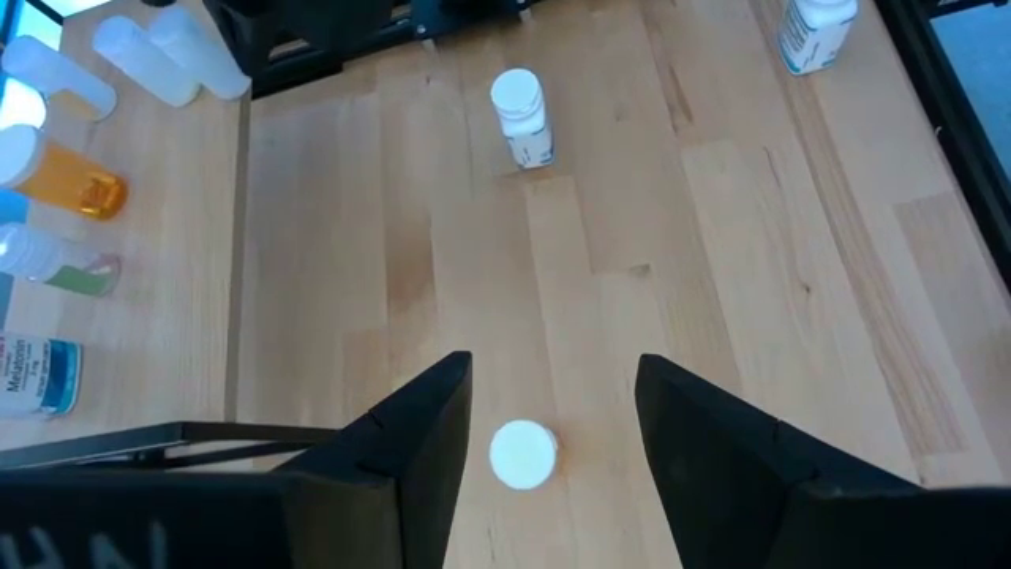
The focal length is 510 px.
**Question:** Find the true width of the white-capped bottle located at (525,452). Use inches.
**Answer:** Best guess: 1.9 in.

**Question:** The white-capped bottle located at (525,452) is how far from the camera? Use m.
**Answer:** I'd estimate 0.343 m.

